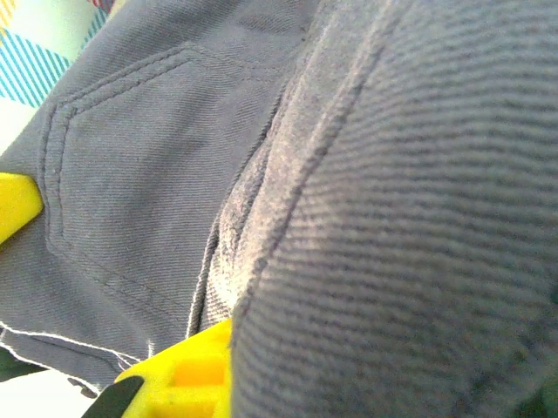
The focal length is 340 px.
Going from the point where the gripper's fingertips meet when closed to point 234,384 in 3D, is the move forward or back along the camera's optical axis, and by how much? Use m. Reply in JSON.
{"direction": "back", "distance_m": 0.033}

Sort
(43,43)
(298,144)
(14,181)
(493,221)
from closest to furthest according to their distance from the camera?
(493,221)
(298,144)
(14,181)
(43,43)

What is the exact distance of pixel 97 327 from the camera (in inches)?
5.58

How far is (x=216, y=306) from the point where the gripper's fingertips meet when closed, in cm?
2.2

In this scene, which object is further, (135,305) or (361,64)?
(135,305)

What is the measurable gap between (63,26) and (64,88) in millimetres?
453

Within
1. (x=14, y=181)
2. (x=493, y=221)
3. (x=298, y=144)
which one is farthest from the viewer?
(x=14, y=181)

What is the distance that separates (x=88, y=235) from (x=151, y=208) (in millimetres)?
27

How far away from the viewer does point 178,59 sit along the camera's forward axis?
0.527ft

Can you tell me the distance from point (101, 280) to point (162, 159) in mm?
55

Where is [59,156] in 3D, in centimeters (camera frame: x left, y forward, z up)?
(8.9, 14.0, 2.2)

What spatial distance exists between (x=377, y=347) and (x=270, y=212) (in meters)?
0.029

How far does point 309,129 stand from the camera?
0.062m

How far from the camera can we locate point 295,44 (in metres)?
0.158

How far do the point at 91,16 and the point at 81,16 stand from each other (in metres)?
0.014

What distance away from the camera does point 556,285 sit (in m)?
0.041

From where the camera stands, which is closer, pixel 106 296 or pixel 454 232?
pixel 454 232

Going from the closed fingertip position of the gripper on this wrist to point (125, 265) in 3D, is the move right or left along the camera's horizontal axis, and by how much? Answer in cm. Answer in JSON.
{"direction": "left", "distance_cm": 6.1}

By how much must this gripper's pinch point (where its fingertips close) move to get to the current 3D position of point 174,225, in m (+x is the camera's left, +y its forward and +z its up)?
(0.041, 0.043, 0.029)

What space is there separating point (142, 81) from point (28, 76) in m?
0.466

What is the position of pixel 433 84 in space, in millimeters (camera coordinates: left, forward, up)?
(-22, 47, 17)

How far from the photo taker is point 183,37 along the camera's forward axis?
0.544 feet

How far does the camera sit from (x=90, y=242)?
137mm

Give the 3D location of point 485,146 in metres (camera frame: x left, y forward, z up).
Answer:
(-0.027, 0.044, 0.008)

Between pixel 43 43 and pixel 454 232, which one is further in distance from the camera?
pixel 43 43

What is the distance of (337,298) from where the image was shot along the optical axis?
5.1 cm

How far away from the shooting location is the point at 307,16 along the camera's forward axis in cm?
15.8
